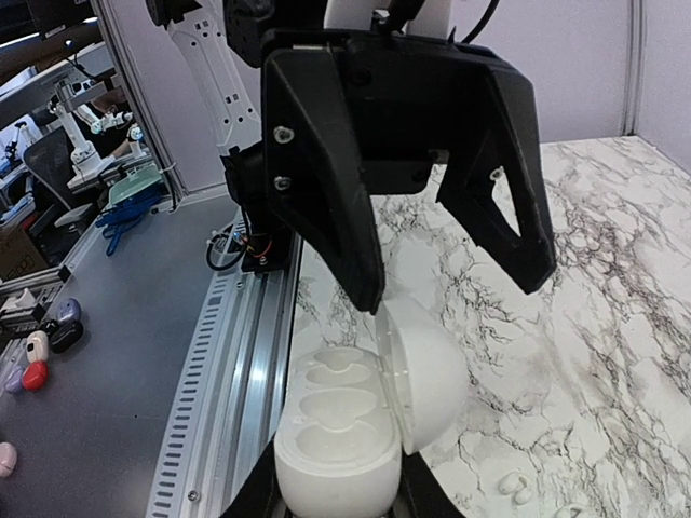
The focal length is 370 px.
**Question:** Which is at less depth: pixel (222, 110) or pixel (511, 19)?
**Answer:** pixel (222, 110)

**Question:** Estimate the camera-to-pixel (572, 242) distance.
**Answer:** about 40.7 centimeters

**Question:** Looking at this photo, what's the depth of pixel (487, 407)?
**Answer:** about 28.3 centimeters

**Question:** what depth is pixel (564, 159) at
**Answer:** about 56.2 centimeters

